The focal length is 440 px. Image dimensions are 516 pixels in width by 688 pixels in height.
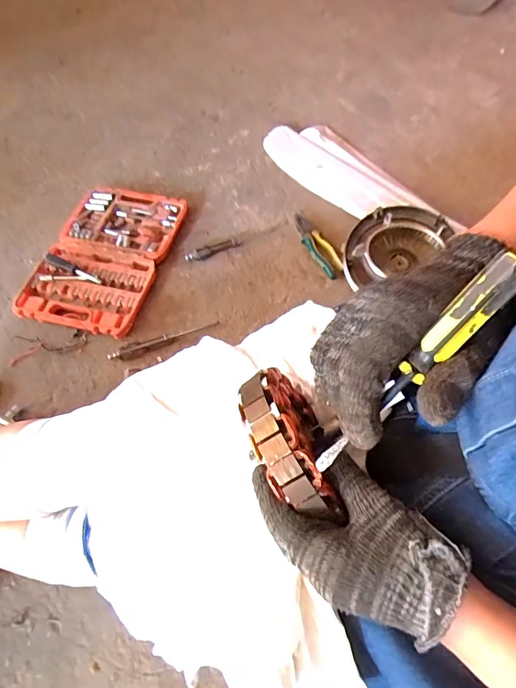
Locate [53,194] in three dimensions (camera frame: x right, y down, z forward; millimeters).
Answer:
(-489, -357, 1043)

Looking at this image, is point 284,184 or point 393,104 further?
point 393,104

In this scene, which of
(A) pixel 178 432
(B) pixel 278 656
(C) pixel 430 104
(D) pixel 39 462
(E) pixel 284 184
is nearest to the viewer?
(B) pixel 278 656

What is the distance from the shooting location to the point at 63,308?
0.846 m

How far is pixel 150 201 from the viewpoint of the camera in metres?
0.984

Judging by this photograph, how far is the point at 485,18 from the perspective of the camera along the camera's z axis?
150.0 cm

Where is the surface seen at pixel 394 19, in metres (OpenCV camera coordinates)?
(0.466, -1.105, 1.484)

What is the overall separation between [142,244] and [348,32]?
1.104 m

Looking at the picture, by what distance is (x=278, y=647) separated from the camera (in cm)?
29.2

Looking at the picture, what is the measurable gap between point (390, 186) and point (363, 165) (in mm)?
89

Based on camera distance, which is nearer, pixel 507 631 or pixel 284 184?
pixel 507 631

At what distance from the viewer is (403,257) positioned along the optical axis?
889 mm

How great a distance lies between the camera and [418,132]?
1.154m

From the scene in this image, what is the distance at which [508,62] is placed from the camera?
4.372 ft

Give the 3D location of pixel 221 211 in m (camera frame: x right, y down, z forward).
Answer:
(-0.083, -0.303, 0.998)

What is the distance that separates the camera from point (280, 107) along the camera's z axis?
1199mm

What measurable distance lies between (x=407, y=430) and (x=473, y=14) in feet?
5.882

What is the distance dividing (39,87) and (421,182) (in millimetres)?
1060

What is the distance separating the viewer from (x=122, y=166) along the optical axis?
106.4 centimetres

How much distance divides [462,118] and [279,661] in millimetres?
1329

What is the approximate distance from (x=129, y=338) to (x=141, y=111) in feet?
2.585

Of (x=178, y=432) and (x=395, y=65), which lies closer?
(x=178, y=432)

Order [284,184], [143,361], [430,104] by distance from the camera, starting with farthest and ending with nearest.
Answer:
[430,104]
[284,184]
[143,361]
